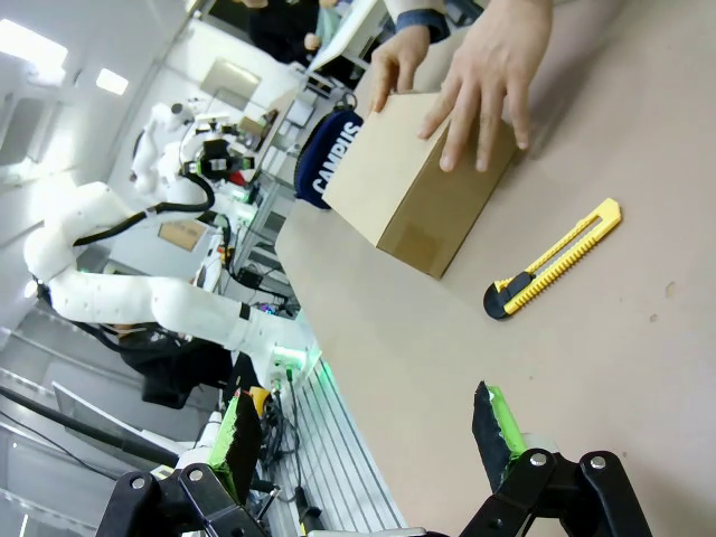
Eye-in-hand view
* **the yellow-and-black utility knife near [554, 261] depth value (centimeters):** 30.7
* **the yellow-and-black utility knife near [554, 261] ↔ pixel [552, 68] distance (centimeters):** 24.9
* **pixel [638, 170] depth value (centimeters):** 26.0
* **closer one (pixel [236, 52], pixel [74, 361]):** pixel [74, 361]
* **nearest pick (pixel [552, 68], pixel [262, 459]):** pixel [552, 68]
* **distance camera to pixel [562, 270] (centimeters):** 29.6
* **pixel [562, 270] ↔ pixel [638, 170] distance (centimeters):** 10.5
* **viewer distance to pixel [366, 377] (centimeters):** 48.8
